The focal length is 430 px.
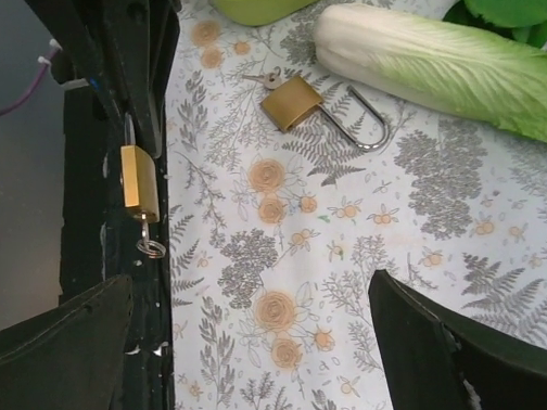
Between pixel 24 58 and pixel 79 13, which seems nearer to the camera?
pixel 79 13

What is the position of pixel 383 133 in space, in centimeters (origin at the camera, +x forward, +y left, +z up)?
(46.7, -11.8, 7.6)

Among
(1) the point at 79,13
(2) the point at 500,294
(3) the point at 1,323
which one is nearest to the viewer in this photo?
(1) the point at 79,13

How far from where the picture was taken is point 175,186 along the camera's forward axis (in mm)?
483

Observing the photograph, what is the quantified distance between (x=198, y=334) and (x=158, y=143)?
25.2 centimetres

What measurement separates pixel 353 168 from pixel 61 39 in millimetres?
328

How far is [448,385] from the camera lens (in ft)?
0.290

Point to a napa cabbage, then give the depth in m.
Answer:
(461, 67), 0.399 m

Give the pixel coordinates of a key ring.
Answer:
(152, 248)

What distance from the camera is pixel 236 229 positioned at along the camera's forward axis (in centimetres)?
45.6

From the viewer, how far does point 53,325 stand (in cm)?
9.3

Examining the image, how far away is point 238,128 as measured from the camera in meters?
0.496

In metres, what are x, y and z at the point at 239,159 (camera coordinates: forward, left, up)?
(0.482, 0.039, 0.050)

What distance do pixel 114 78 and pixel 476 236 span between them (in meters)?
0.358

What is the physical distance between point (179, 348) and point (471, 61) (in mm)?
388

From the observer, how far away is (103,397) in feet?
0.381

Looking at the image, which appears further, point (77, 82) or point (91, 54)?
point (77, 82)

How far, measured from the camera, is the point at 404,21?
420 mm

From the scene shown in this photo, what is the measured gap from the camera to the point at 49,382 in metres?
0.085
